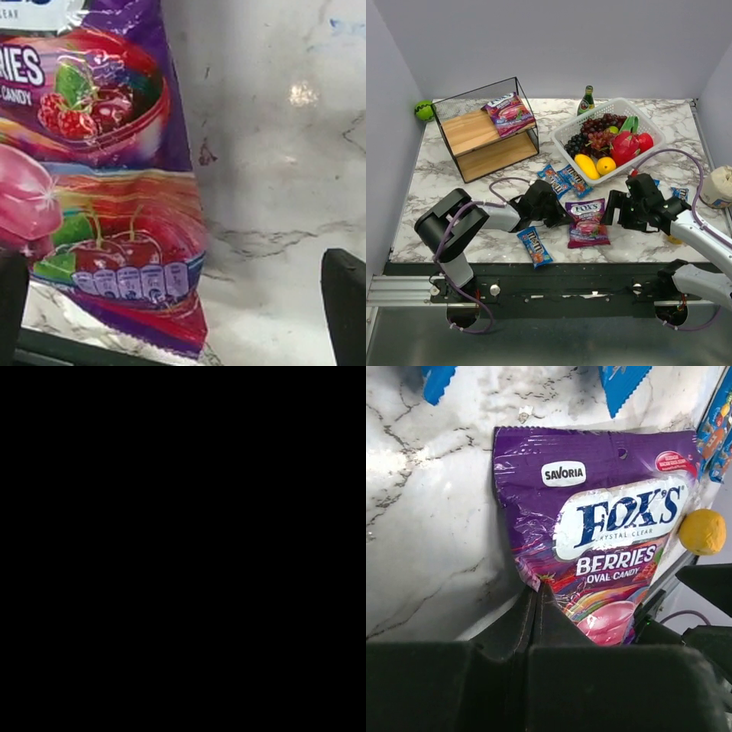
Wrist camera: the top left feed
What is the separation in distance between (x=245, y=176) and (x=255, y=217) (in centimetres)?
1.7

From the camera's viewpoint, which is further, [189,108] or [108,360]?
[108,360]

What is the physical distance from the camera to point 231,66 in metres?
0.184

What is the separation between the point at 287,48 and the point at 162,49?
0.041m

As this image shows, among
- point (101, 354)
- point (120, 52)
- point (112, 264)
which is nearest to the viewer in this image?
point (120, 52)

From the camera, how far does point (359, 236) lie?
191mm

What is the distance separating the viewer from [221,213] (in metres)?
0.210

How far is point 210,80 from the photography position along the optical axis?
0.618ft

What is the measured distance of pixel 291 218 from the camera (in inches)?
7.82

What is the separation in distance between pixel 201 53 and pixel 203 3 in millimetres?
16

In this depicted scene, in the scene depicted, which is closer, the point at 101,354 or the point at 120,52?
the point at 120,52

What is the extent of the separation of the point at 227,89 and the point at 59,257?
8.5 cm

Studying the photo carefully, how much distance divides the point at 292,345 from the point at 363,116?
0.334 ft

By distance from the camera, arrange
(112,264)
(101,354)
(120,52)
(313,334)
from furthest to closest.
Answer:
(101,354)
(313,334)
(112,264)
(120,52)

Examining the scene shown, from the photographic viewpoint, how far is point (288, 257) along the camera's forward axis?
0.676 feet

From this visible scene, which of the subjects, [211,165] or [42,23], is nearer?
[42,23]

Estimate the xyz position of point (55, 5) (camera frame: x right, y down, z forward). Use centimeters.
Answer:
(-3.8, -5.3, 16.6)

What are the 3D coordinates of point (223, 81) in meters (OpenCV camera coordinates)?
(0.014, -0.034, 0.187)

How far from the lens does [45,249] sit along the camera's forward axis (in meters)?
0.202

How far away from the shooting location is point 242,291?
22.2cm

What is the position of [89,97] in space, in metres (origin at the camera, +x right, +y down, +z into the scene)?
(-0.029, -0.027, 0.172)

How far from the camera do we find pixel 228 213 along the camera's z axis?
0.683 ft
